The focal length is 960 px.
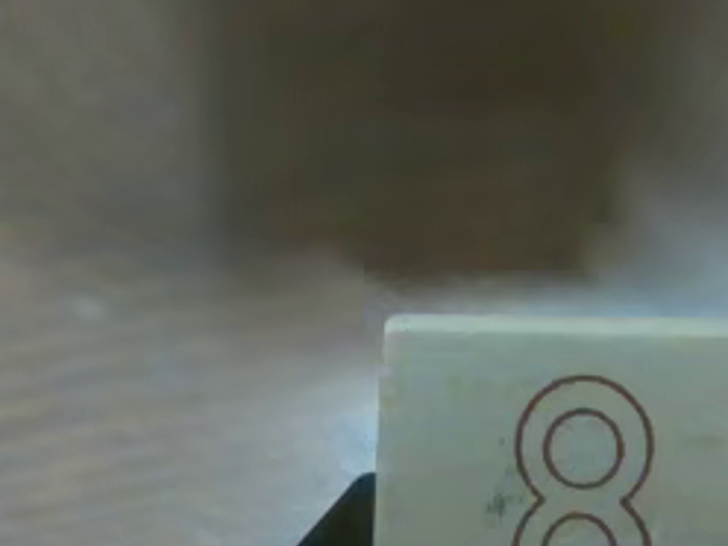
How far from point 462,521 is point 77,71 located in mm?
84

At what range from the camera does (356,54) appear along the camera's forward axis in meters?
0.13

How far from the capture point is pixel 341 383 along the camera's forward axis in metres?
0.14

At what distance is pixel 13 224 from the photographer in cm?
14.0

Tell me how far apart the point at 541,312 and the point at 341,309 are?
0.03m

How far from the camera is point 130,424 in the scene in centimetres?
14.5

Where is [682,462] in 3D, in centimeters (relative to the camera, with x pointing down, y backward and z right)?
(1.6, -7.9, 2.7)

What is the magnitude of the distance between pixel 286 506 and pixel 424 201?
1.93 inches

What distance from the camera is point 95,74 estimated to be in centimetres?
13.3

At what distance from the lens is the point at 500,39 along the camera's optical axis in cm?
12.4

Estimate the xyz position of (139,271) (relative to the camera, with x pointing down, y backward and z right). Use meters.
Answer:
(-0.001, -0.139, -0.030)

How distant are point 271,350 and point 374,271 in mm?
18

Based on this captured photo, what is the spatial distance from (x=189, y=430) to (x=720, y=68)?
9.0 centimetres

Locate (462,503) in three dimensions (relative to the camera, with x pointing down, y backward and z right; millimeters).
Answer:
(19, -82, 9)

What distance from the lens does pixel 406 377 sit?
85 mm

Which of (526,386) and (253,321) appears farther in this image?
(253,321)

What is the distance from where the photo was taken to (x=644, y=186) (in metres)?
0.13

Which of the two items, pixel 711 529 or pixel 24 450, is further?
pixel 24 450

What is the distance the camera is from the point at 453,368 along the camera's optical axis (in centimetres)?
8.4

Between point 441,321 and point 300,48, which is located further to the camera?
point 300,48

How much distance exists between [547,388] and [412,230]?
2.10 inches
